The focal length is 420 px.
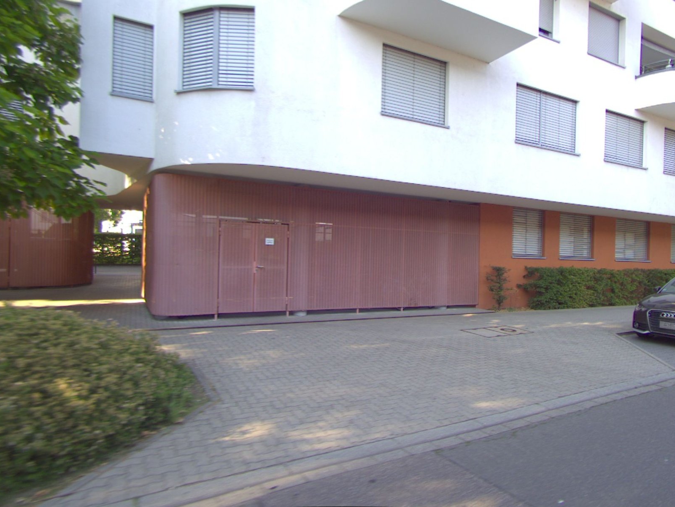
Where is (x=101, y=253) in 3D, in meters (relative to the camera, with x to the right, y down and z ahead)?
(-13.18, 0.01, 23.46)

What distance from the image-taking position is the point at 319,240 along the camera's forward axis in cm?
1025

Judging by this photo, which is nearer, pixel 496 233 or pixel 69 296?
pixel 69 296

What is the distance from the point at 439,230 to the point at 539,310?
364 centimetres

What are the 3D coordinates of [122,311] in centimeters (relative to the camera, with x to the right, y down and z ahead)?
(-491, 128, 961)

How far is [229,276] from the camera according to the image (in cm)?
933

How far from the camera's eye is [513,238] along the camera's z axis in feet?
44.1

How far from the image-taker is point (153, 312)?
880 cm

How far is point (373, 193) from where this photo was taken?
11.6 metres

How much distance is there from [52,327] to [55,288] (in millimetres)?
11075

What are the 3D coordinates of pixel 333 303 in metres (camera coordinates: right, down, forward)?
(-0.11, 1.19, 10.42)

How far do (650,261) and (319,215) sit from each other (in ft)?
48.7

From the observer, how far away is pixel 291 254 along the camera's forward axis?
9989 mm

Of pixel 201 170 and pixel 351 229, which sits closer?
pixel 201 170

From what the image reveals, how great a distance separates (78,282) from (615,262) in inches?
764

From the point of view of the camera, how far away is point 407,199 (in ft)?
37.4

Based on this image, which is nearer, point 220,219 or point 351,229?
point 220,219

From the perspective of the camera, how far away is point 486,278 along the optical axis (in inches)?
501

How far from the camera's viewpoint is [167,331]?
7.81 m

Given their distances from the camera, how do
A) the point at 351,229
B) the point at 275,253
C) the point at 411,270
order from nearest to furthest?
the point at 275,253
the point at 351,229
the point at 411,270

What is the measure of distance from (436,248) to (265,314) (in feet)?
17.2

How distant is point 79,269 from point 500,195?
1354 centimetres

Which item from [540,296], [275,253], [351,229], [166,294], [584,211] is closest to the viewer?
[166,294]
